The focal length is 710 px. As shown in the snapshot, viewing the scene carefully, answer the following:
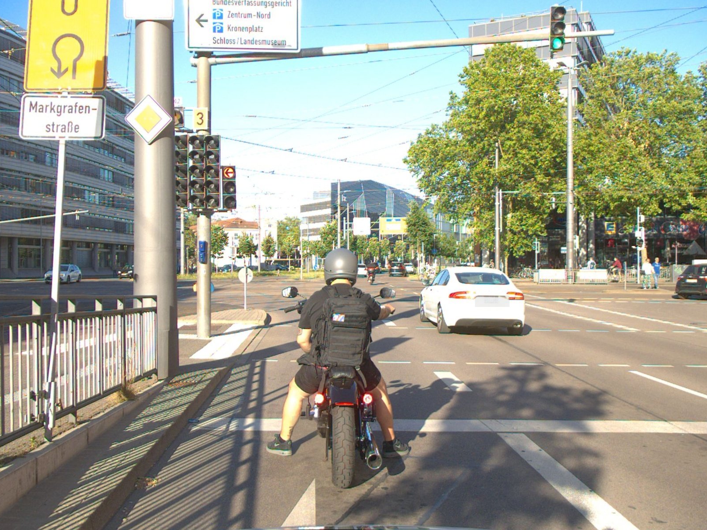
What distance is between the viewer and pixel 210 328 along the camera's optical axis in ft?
45.7

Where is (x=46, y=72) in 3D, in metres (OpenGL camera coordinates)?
(-2.27, 1.36, -5.22)

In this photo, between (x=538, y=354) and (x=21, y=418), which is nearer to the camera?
(x=21, y=418)

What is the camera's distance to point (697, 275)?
30.0m

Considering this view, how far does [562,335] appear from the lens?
15.7m

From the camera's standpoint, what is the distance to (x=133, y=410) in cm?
656

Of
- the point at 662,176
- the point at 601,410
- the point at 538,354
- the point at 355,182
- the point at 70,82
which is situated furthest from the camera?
the point at 662,176

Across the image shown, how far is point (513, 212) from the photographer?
2623 inches

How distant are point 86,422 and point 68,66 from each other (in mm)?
2591

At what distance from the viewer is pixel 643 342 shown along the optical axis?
14.6 meters

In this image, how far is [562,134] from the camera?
196 ft

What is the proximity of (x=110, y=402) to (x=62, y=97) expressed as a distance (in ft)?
7.74

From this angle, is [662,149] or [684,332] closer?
[684,332]

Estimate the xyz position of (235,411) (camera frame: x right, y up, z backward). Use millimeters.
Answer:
(-1224, -1445, -7350)

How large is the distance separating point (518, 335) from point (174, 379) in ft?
29.8

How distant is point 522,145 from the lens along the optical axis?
201ft

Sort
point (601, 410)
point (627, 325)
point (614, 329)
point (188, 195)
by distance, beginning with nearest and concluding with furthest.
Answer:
point (601, 410), point (188, 195), point (614, 329), point (627, 325)

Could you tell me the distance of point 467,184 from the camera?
216 feet

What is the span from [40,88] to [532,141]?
59.3 meters

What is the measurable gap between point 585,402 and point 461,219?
60737mm

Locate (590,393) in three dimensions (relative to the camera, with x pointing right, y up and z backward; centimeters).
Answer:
(287, -148, -873)

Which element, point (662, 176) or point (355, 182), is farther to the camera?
point (662, 176)

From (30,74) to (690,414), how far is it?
695cm
